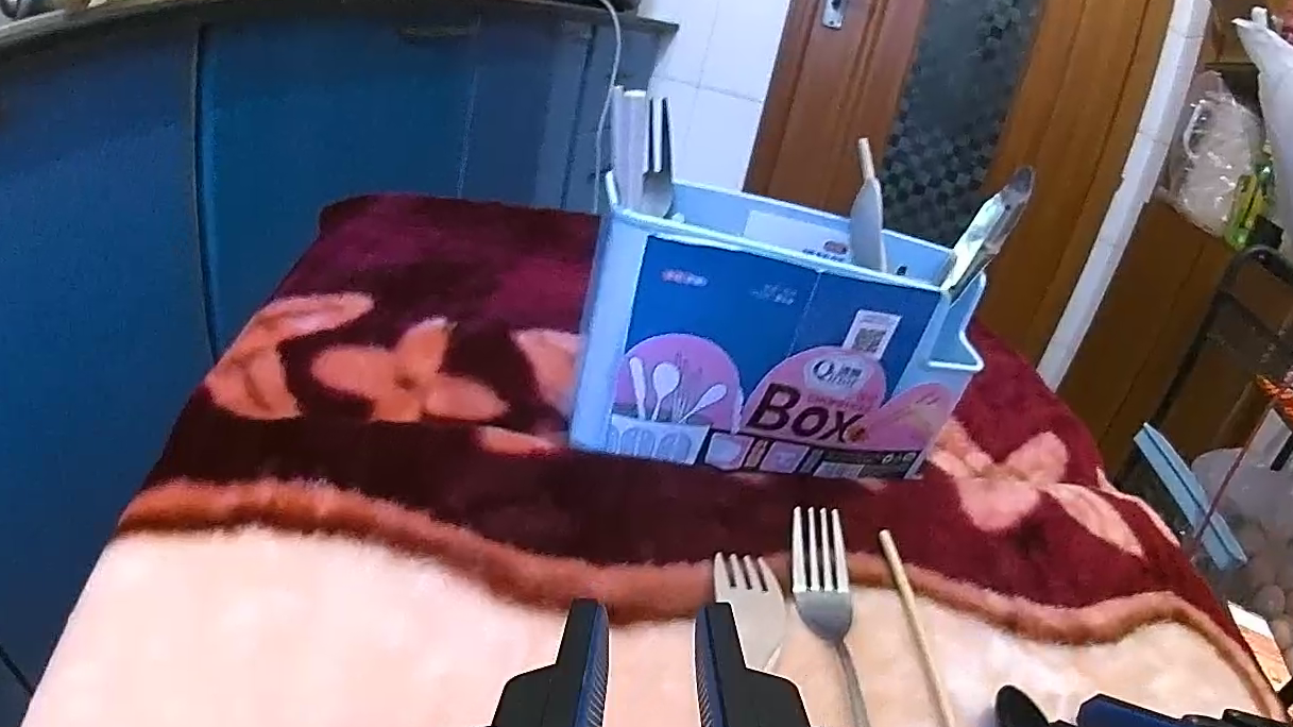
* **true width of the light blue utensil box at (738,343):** 12.7 cm
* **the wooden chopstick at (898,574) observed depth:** 25.9 cm
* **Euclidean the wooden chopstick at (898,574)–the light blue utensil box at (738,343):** 11.7 cm
